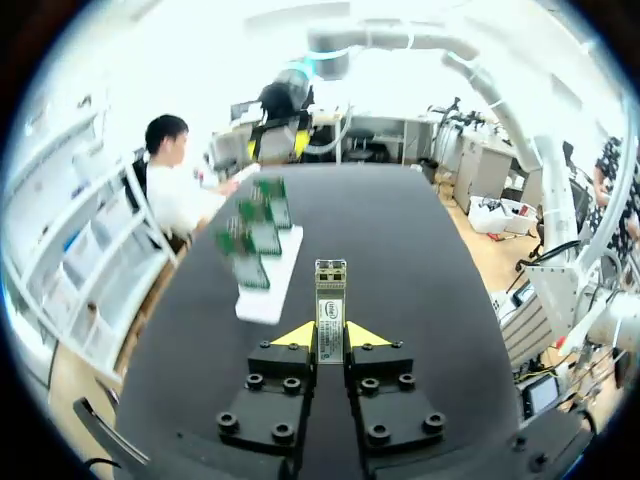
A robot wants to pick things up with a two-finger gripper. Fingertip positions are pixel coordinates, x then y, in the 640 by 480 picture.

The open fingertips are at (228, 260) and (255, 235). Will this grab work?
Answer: Yes

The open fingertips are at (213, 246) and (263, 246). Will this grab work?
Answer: Yes

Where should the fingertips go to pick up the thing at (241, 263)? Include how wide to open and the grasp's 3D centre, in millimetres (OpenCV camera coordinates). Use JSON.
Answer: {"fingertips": [[215, 244], [262, 249]], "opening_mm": 83, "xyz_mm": [-128, 3, 270]}

